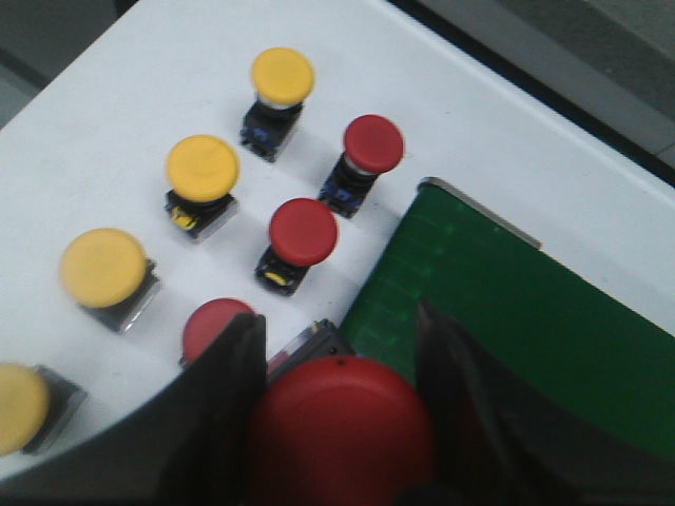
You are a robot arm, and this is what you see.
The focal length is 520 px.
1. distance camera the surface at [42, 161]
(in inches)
13.1in.
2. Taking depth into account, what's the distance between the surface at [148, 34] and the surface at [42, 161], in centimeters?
12.0cm.
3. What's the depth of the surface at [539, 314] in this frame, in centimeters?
30.0cm.
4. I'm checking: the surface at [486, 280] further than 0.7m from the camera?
No.
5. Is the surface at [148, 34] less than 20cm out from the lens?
No.
